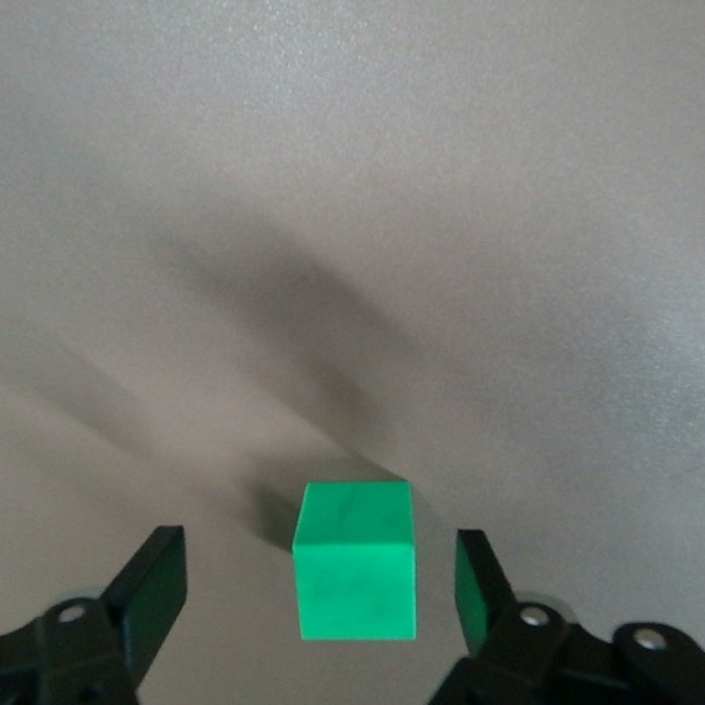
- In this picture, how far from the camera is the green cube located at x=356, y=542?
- Somewhere near 147 mm.
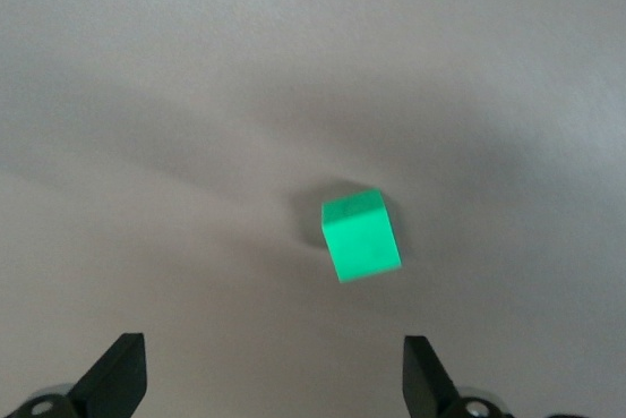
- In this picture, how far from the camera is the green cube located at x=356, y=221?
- Somewhere near 220 mm.
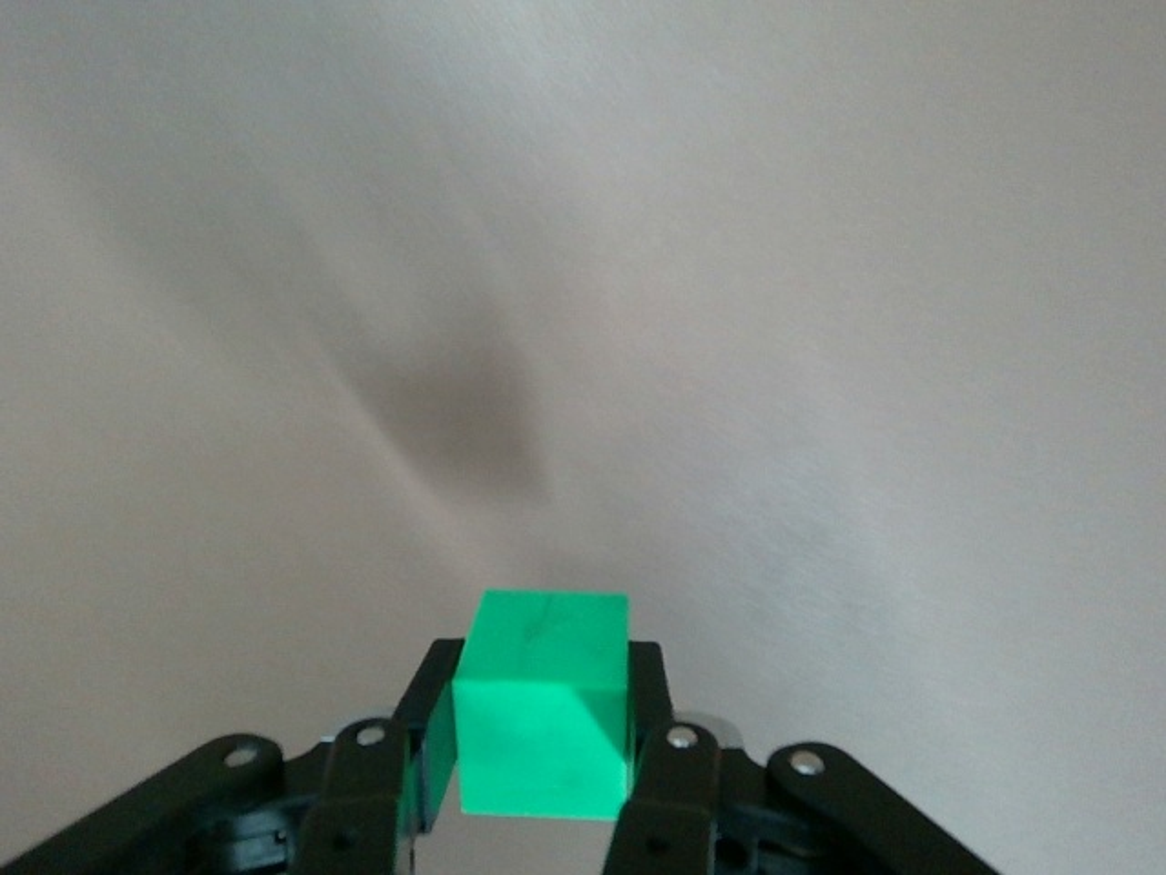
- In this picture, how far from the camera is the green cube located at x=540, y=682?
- Somewhere near 135 mm.
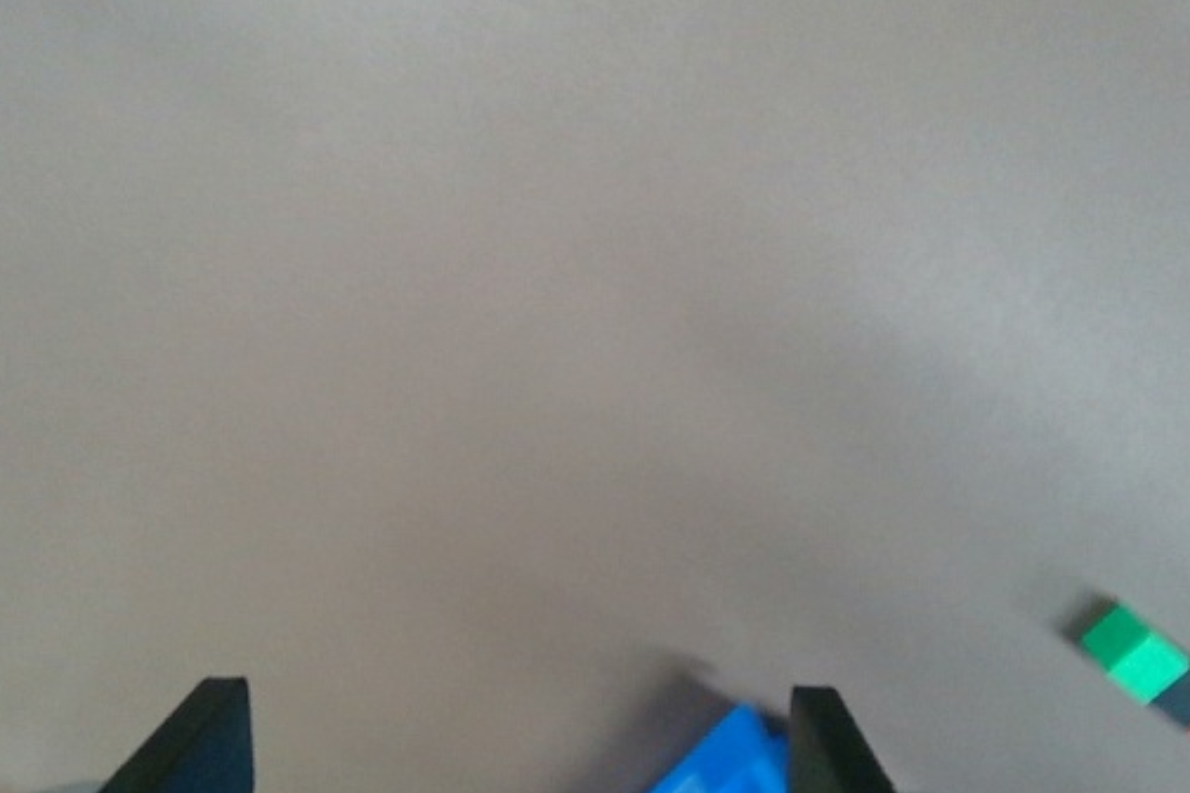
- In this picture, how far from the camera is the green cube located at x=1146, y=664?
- Somewhere near 540 mm.
